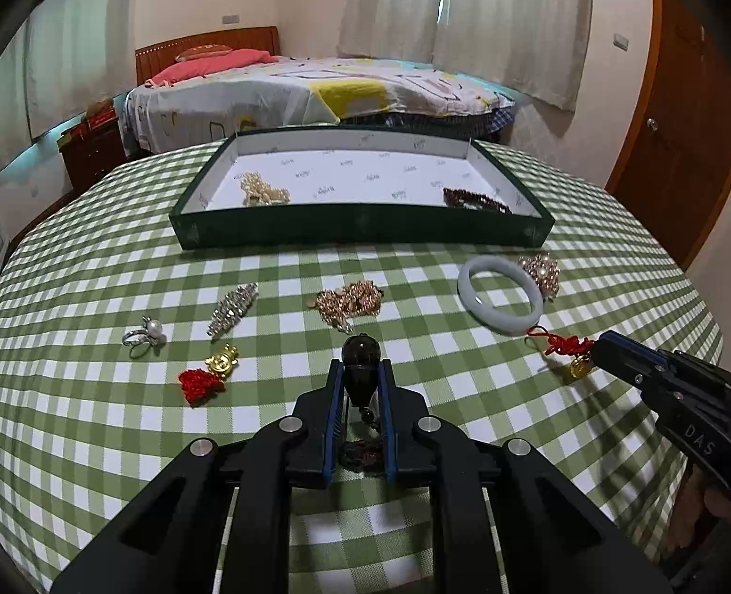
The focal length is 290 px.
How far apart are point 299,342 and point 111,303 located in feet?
0.520

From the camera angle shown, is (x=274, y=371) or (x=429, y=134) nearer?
(x=274, y=371)

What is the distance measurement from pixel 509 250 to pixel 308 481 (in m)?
0.242

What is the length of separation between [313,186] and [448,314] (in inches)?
7.34

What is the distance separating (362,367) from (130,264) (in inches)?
8.59

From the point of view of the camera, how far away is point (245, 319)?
0.165 m

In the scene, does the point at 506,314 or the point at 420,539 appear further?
the point at 506,314

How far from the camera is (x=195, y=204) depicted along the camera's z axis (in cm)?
21.8

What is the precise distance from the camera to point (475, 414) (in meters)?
0.137

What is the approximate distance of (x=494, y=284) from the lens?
20.5 centimetres

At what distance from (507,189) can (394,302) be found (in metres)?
0.219

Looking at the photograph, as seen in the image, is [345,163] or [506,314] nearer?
[506,314]

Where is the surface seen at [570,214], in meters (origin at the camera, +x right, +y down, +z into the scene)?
(0.287, -0.115, 0.319)

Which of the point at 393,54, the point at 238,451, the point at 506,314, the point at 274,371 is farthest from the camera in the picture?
the point at 393,54

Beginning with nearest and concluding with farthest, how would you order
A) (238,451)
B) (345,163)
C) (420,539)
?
(238,451) → (420,539) → (345,163)

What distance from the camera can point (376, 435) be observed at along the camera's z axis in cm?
12.8

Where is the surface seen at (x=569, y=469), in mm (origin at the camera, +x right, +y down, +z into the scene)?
(116, 97, 112)

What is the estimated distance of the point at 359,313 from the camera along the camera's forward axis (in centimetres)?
17.4

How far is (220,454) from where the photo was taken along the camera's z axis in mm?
65

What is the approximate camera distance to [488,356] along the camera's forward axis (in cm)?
16.2

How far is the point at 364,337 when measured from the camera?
12.6 centimetres

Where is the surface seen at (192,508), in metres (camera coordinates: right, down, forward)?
(-0.038, 0.047, 0.043)

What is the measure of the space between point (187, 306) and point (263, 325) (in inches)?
2.31
